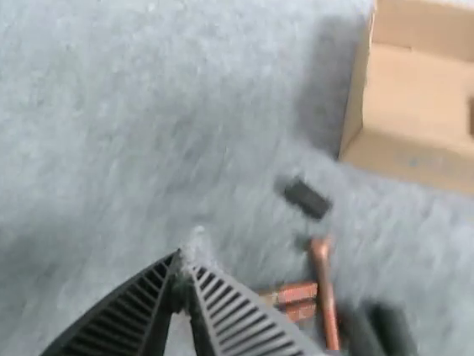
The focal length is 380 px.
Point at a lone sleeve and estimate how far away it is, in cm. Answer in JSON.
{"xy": [306, 197], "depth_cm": 26.7}
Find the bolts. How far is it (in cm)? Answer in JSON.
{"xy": [297, 293], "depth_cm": 24.1}
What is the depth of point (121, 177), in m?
0.28
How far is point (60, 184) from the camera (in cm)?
28.1
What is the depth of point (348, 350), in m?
0.23
